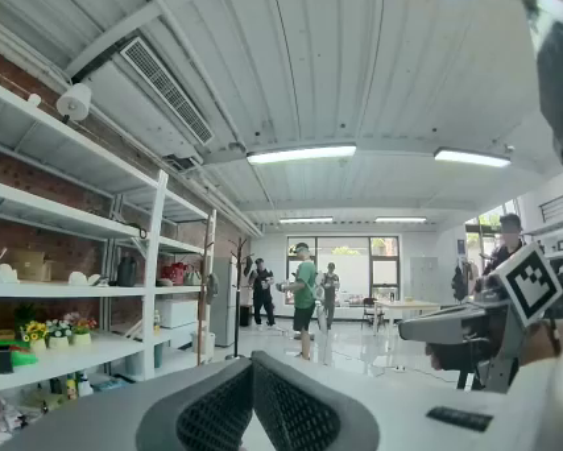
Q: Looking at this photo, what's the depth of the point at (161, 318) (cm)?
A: ~152.4 centimeters
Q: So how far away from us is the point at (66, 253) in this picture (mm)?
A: ~1025 millimeters
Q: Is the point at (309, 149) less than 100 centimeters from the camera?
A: no
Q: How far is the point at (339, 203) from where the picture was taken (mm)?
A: ~4289 millimeters
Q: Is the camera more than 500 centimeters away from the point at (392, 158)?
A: no
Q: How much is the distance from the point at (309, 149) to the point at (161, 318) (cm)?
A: ~224.9 centimeters
